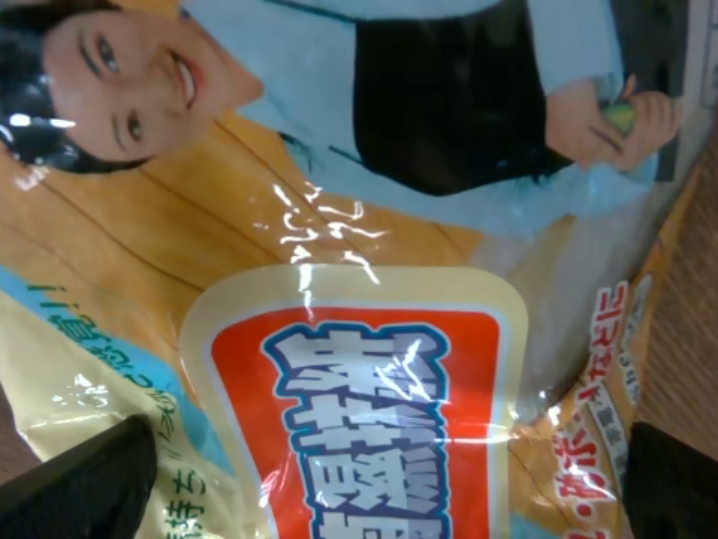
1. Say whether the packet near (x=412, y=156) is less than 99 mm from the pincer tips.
yep
